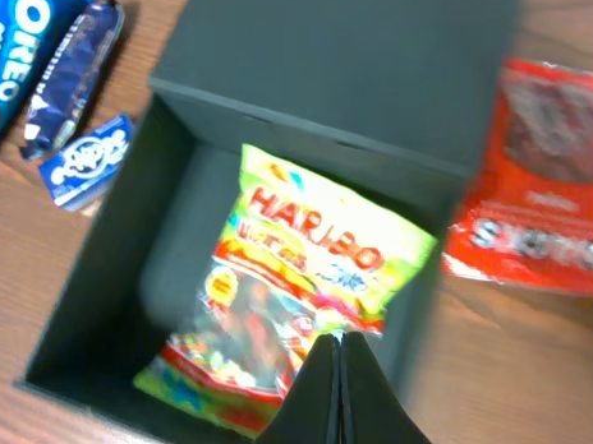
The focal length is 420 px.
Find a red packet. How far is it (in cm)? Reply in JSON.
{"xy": [542, 176], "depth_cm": 27.4}
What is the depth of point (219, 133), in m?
0.29
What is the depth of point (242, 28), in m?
0.26
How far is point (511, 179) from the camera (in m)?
0.28
